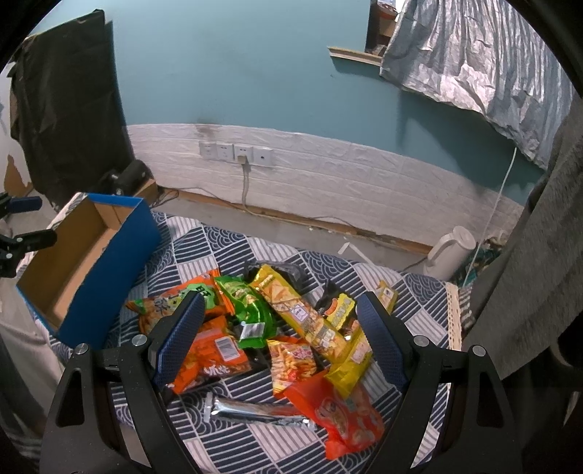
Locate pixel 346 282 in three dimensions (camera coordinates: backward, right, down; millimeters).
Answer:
(-396, 117, 85)

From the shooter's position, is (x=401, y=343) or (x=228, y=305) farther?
(x=228, y=305)

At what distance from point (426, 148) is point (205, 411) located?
89.7cm

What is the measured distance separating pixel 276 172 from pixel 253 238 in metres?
0.522

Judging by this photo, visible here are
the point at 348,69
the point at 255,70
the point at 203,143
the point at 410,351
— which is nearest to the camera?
the point at 410,351

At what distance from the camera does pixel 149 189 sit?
3.468ft

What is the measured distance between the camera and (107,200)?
398 millimetres

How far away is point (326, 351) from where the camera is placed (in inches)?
11.38

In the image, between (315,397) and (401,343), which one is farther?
(315,397)

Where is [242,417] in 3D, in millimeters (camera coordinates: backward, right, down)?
(-226, -55, 244)

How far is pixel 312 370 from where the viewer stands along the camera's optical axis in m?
0.271

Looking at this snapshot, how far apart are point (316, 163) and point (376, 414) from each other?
78.6cm

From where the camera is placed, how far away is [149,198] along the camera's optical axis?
3.507 feet

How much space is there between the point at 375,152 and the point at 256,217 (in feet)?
1.964

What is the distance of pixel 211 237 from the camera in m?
0.441

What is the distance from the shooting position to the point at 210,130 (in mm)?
824

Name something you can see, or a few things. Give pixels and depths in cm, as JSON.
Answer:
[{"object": "silver foil bar", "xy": [255, 410], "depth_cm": 23.4}]

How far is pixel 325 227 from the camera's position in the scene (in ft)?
3.285
